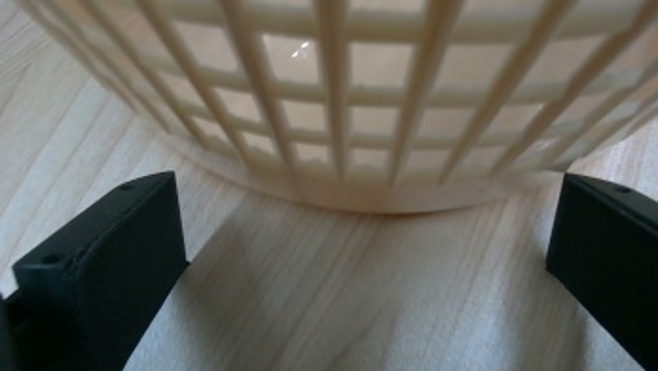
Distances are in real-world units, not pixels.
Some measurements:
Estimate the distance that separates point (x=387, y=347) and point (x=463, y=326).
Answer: 1.8 cm
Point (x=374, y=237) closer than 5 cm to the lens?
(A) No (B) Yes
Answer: (A)
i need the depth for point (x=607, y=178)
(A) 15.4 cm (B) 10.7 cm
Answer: (B)
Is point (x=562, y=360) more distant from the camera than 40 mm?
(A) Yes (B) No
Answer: (A)
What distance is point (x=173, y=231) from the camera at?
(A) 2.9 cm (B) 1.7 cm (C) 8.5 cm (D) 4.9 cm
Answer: (C)
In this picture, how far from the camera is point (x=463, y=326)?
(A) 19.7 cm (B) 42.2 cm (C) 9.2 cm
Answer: (C)
